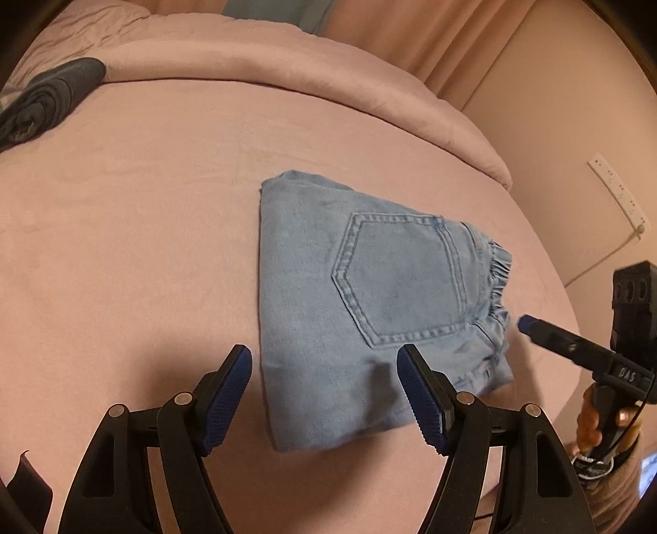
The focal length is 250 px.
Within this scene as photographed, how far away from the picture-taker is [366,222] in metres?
0.188

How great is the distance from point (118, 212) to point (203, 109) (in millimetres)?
224

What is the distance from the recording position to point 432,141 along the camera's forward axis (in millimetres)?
527

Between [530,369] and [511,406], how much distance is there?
8.5 centimetres

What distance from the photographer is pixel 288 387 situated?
0.126 m

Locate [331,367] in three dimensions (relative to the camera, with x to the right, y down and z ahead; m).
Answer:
(0.002, 0.049, 0.136)

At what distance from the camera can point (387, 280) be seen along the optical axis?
0.170m

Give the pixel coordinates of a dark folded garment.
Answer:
(45, 99)

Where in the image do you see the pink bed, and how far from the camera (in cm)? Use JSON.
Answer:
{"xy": [144, 230], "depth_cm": 14.6}

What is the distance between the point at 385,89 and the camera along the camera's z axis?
1.423 ft

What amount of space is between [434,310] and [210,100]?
410 mm

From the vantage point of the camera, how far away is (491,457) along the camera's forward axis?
0.499 feet

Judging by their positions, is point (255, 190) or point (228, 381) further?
point (255, 190)

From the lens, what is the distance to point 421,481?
12.6 cm

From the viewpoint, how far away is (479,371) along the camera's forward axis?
16.5 centimetres

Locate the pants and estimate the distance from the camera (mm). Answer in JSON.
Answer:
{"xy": [370, 296], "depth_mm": 163}

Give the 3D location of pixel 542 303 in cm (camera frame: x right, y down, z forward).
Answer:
(39.7, 4.5, 34.4)

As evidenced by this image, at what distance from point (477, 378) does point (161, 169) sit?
32.6cm

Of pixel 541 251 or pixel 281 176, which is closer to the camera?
pixel 281 176

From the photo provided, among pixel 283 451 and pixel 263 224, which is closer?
pixel 283 451
